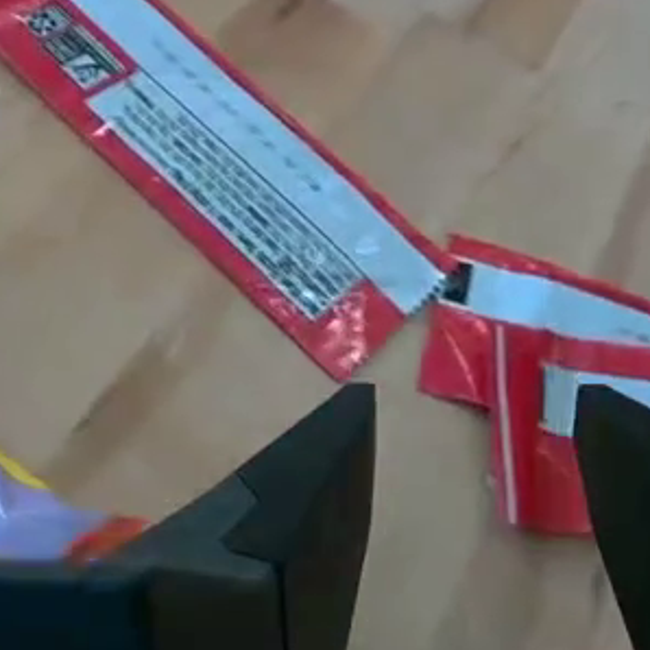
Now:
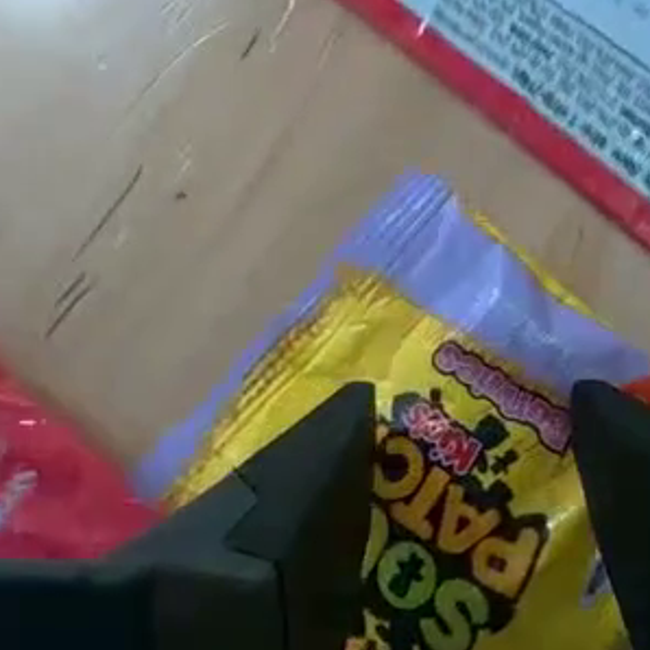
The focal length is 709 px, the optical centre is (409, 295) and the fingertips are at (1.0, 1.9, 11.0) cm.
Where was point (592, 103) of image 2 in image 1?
[227, 200]
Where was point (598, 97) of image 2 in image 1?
[232, 196]
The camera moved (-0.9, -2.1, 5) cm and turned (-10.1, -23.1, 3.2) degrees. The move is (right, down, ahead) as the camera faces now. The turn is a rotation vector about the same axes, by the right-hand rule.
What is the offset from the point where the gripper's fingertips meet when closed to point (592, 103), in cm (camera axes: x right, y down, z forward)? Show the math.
In image 1: (227, 200)
Lens distortion: small
Without the rotation = (227, 200) rotated by (10.1, 23.1, -3.2) degrees = (508, 73)
Shift in x = 508 - 592 = -84 px
Pixels from centre = 508 - 409 = 99 px
Depth = (focal length × move right - pixels from centre × move ahead) / shift = (709 × (-0.9) - 99 × 5) / (-84) = (-638.1 - 495) / (-84) = -1133.1 / (-84) = 13.5 cm
Right of the camera = (x - centre x) × depth / focal length = (592 - 409) × 13.5 / 709 = 3.5 cm
Down from the camera = (y - centre y) × depth / focal length = (103 - 295) × 13.5 / 709 = -3.7 cm
Offset = (right, down, depth) - fingertips = (3.5, -3.7, 13.5) - (1.0, 1.9, 11.0) = (2.5, -5.6, 2.5) cm
Between the fingers? no
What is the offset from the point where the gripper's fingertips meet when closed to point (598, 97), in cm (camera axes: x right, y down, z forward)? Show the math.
In image 1: (232, 196)
Lens distortion: small
Without the rotation = (232, 196) rotated by (10.1, 23.1, -3.2) degrees = (513, 68)
Shift in x = 513 - 598 = -85 px
Pixels from centre = 513 - 409 = 104 px
Depth = (focal length × move right - pixels from centre × move ahead) / shift = (709 × (-0.9) - 104 × 5) / (-85) = (-638.1 - 520) / (-85) = -1158.1 / (-85) = 13.6 cm
Right of the camera = (x - centre x) × depth / focal length = (598 - 409) × 13.6 / 709 = 3.6 cm
Down from the camera = (y - centre y) × depth / focal length = (97 - 295) × 13.6 / 709 = -3.8 cm
Offset = (right, down, depth) - fingertips = (3.6, -3.8, 13.6) - (1.0, 1.9, 11.0) = (2.6, -5.7, 2.6) cm
Between the fingers? no
